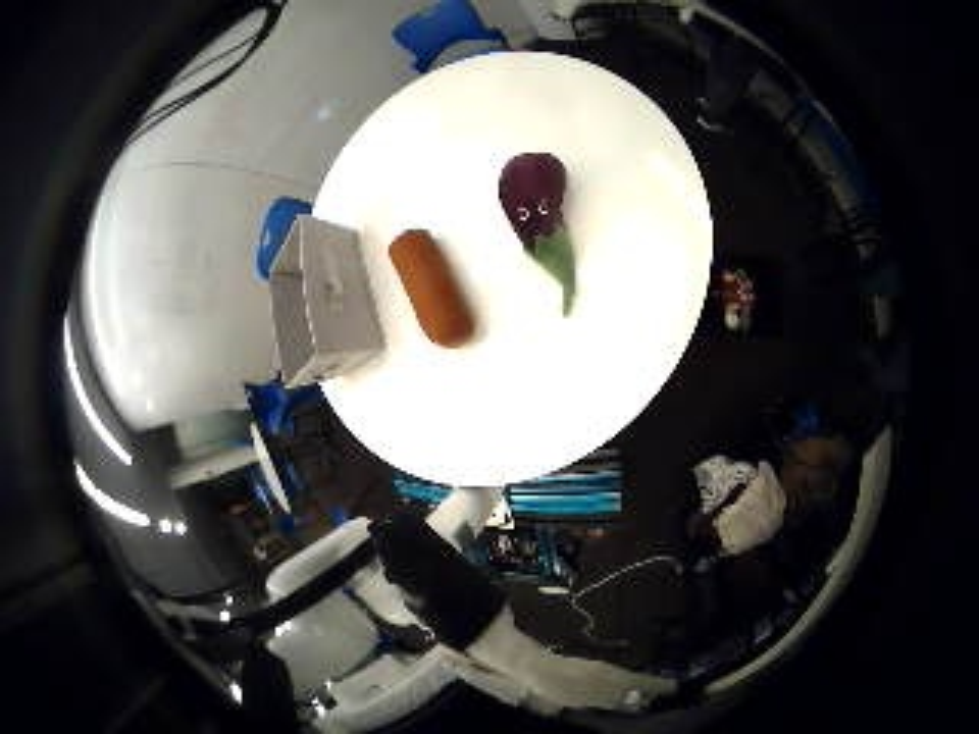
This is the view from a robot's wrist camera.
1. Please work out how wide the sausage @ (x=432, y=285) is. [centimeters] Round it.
It measures about 7 centimeters.
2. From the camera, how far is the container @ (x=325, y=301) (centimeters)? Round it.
37 centimeters or so.
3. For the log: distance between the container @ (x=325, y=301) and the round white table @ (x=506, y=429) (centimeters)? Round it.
About 40 centimeters, straight-line.
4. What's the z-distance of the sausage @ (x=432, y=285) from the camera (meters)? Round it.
That's 0.32 meters.
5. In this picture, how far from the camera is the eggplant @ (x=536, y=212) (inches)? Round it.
It's 10 inches away.
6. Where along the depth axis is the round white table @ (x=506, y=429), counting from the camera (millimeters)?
About 369 millimeters from the camera.
